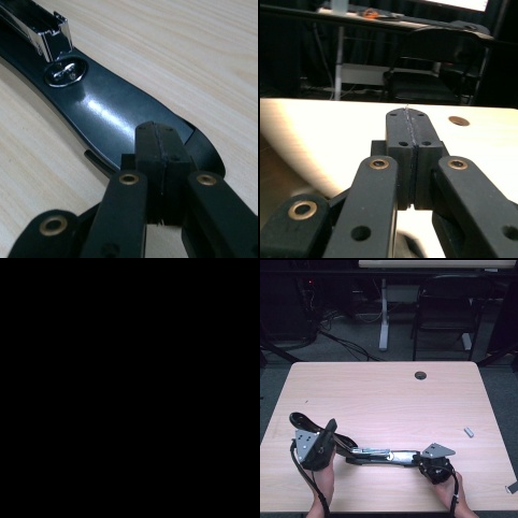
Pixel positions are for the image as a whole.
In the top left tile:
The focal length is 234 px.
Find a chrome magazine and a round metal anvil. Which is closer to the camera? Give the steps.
Chrome magazine: pixel (34, 24), depth ≈ 12.2 cm
Round metal anvil: pixel (65, 71), depth ≈ 14.3 cm
Comparison: 12.2 < 14.3
Answer: chrome magazine
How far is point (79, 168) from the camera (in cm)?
12.6
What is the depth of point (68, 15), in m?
0.20
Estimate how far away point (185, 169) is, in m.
0.07
